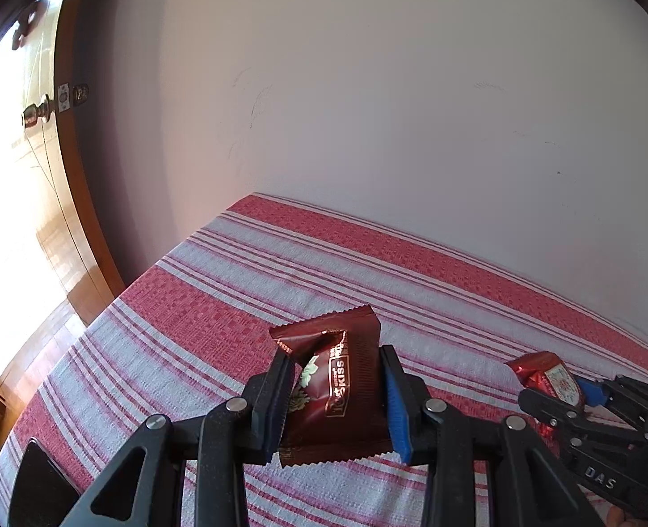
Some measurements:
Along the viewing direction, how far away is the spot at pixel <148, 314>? Approximately 20.2 centimetres
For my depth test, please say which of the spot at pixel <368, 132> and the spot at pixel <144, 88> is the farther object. The spot at pixel <144, 88>
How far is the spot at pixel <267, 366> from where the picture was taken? Approximately 17.8 centimetres
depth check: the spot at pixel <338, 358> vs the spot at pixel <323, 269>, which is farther The spot at pixel <323, 269>
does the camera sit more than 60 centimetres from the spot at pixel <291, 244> No
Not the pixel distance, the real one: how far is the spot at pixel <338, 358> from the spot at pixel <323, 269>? Approximately 17.5 centimetres
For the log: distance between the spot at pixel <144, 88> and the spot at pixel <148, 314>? Approximately 43.2 centimetres
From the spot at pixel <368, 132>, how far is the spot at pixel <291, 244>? Approximately 15.4 centimetres
